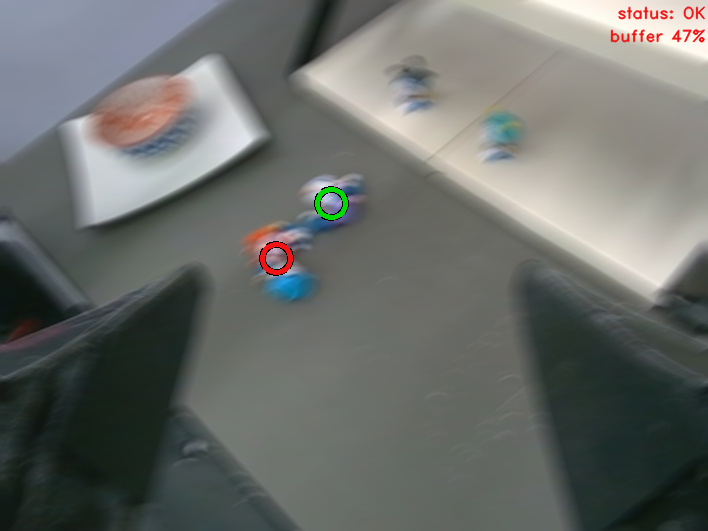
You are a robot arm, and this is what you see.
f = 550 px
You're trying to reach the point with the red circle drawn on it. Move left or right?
left
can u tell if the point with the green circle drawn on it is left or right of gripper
left
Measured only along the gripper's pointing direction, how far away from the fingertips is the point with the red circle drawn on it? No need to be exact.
approx. 202 mm
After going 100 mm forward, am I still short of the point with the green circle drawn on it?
yes
